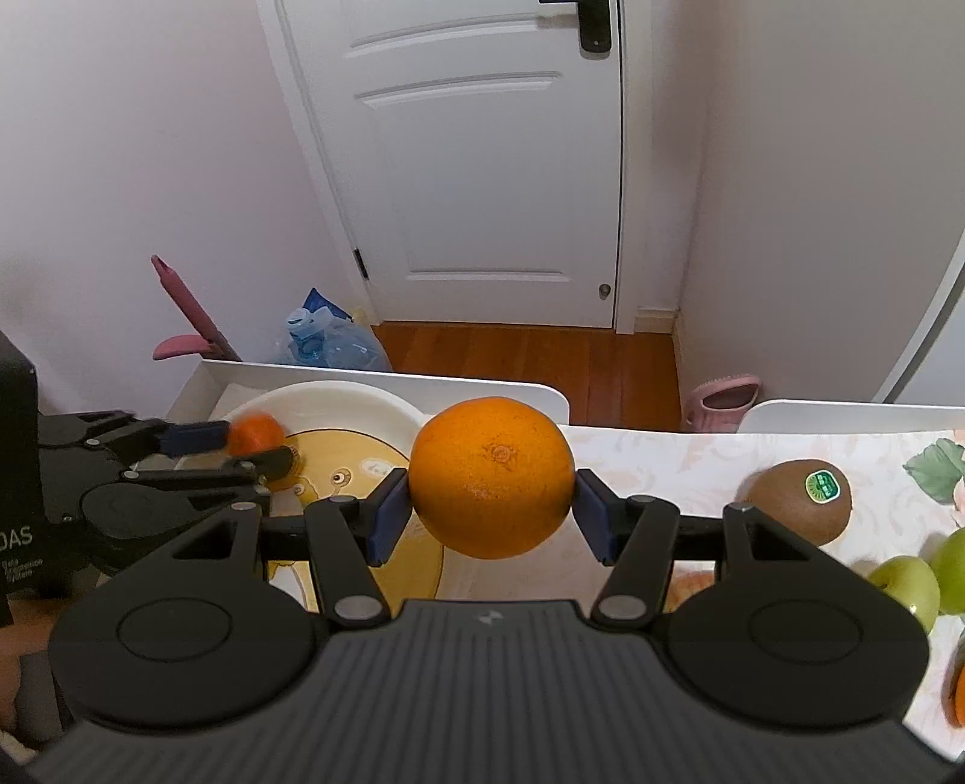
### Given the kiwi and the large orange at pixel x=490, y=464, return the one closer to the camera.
the large orange

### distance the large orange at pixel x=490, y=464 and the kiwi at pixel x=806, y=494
around 6.7 inches

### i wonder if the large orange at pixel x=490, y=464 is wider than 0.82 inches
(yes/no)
yes

